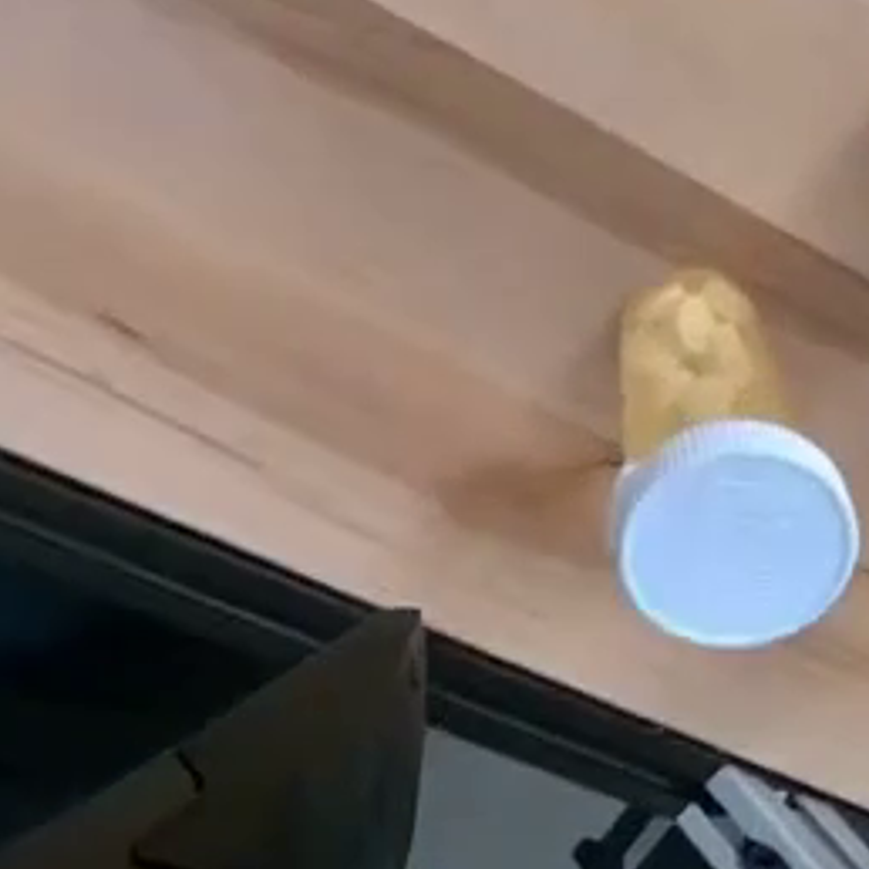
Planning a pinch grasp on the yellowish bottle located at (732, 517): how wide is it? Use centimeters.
2.1cm.
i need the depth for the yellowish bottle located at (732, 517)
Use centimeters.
12.1cm.
